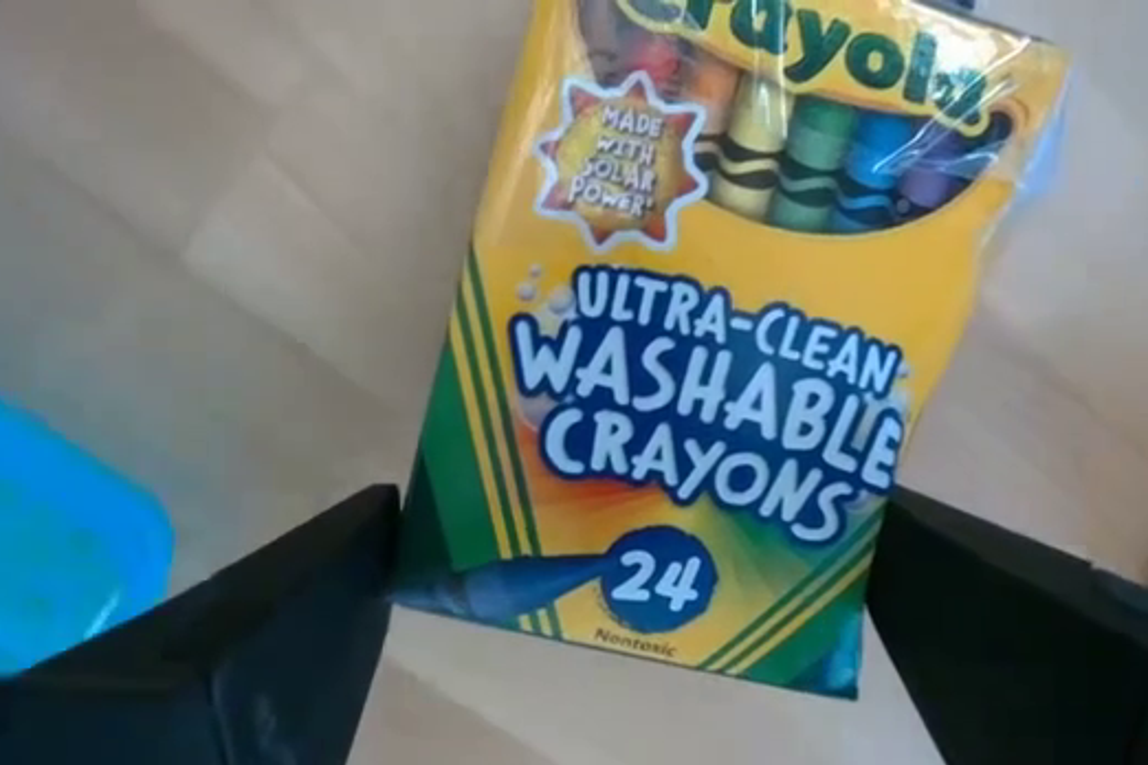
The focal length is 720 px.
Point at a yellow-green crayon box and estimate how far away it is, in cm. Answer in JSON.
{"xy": [735, 377], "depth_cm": 8.9}
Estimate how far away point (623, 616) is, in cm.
9.1
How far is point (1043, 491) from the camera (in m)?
0.171
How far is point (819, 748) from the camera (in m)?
0.181
